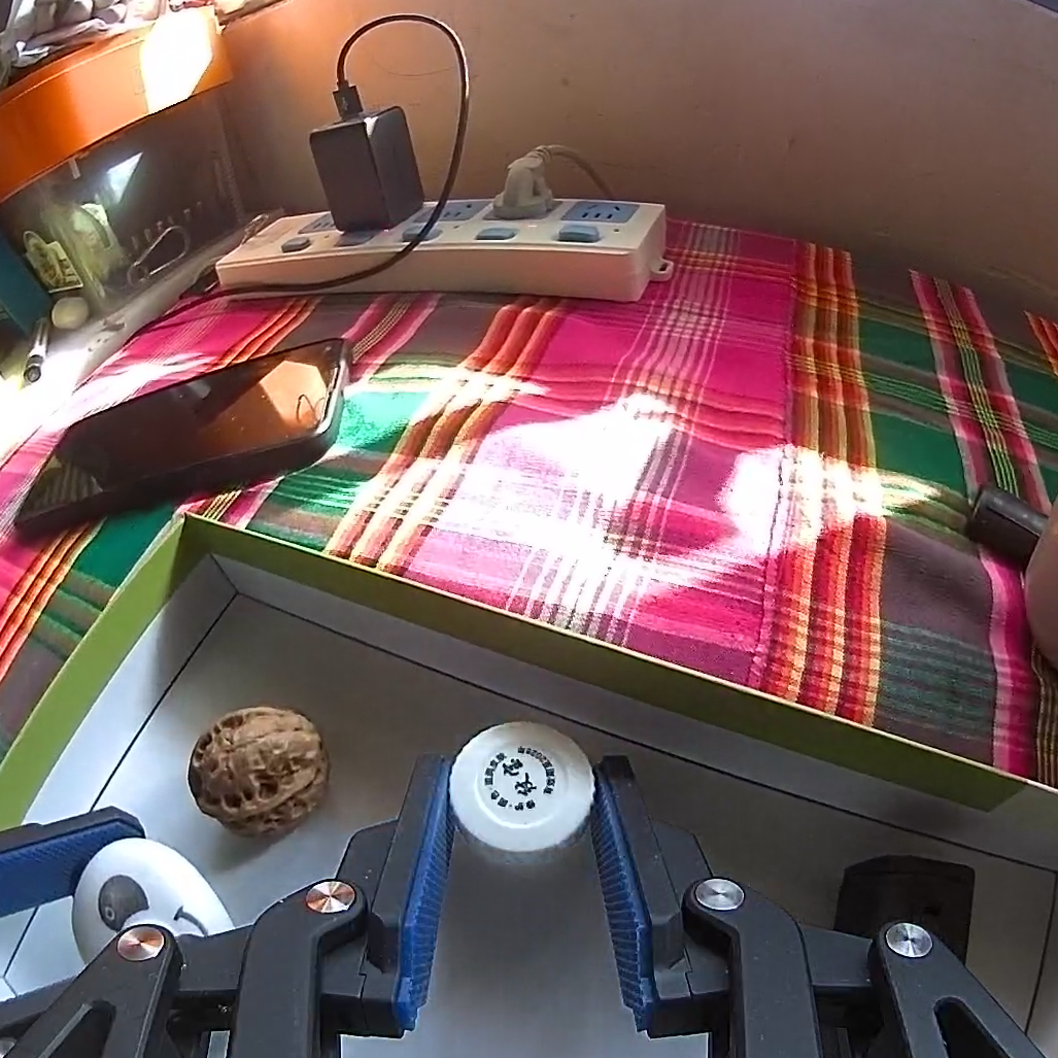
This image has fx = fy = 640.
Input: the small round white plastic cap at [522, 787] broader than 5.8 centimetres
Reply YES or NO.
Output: NO.
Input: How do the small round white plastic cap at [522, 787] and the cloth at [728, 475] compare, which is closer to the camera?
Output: The small round white plastic cap.
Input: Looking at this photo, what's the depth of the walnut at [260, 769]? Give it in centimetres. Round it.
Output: 12 centimetres.
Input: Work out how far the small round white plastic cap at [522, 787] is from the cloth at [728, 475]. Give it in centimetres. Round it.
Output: 12 centimetres.
